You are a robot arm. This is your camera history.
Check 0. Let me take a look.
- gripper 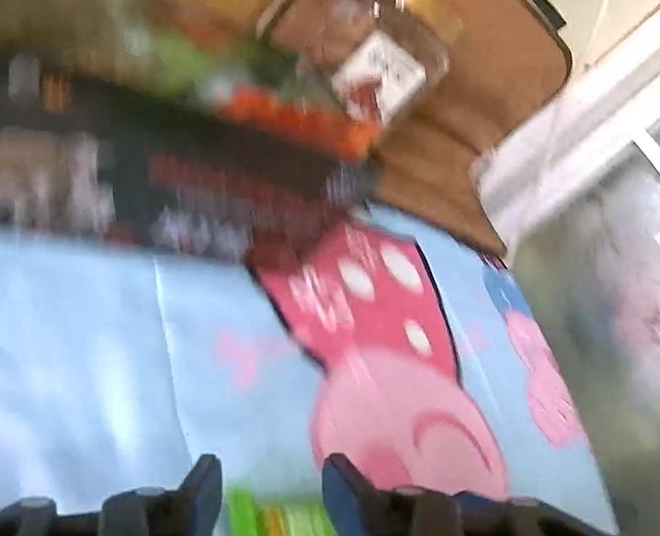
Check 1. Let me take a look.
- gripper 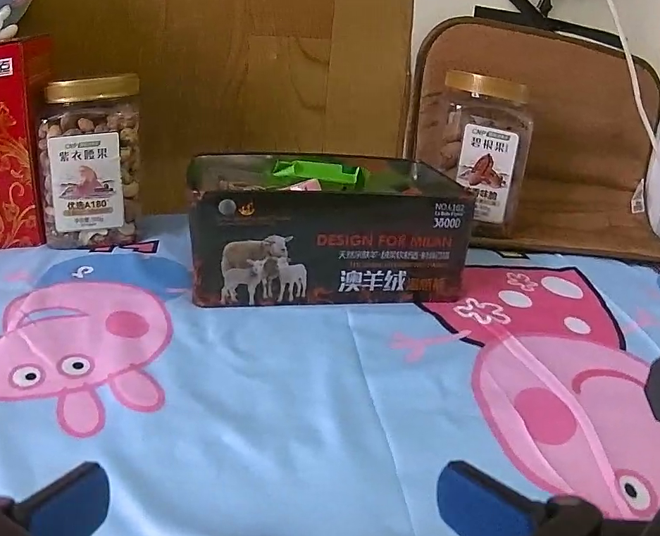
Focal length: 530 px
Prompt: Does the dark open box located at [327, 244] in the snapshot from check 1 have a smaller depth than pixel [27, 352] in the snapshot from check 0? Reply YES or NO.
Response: NO

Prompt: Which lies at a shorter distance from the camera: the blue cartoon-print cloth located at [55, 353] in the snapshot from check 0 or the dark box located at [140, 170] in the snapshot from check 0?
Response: blue cartoon-print cloth

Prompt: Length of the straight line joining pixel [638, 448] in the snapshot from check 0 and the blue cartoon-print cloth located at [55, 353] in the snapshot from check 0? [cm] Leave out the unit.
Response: 61.5

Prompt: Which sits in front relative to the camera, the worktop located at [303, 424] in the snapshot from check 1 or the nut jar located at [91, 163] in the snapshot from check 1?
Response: worktop

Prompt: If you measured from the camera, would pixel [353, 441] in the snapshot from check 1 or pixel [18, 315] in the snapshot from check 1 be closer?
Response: pixel [353, 441] in the snapshot from check 1

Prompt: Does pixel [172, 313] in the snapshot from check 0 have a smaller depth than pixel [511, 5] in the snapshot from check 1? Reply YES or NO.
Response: YES

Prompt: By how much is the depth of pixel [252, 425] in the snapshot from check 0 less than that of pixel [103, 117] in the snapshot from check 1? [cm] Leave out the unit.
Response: 20.2

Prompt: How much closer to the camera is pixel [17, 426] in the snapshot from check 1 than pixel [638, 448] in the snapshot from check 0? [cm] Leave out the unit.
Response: 29.0

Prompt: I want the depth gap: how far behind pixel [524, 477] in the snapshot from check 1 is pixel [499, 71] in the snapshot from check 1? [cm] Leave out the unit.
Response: 32.5

